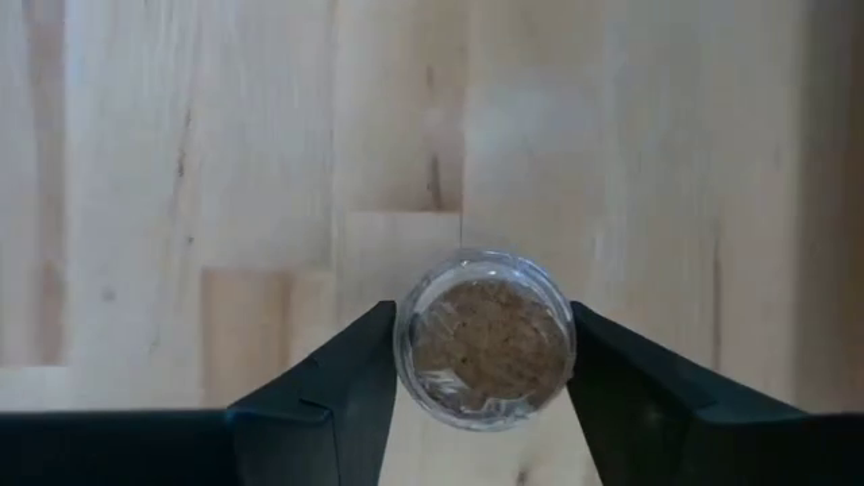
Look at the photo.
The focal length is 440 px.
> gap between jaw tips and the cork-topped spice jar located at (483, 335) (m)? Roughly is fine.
around 0.02 m
